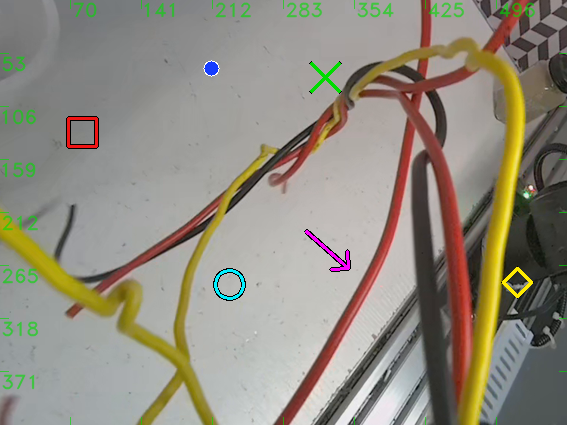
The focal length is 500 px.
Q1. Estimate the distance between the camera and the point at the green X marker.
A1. Maybe 508 mm.

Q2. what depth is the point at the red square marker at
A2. Its depth is about 406 mm.

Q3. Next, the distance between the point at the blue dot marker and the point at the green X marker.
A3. I'd say 112 mm.

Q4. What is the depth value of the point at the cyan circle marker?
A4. Around 413 mm.

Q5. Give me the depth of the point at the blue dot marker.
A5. Approximately 461 mm.

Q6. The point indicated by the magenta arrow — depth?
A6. 455 mm or so.

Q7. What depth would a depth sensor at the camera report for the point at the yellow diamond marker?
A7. Roughly 465 mm from the viewpoint.

